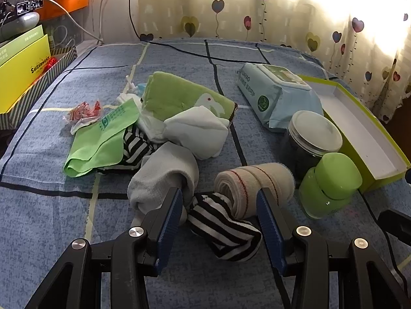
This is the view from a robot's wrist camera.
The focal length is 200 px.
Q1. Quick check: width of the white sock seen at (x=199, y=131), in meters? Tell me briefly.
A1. I'd put it at 0.057 metres.

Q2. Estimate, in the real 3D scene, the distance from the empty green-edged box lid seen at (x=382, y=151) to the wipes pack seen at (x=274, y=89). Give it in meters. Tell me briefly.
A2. My estimate is 0.272 metres.

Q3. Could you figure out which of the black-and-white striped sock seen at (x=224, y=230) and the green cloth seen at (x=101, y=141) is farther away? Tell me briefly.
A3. The green cloth, by depth.

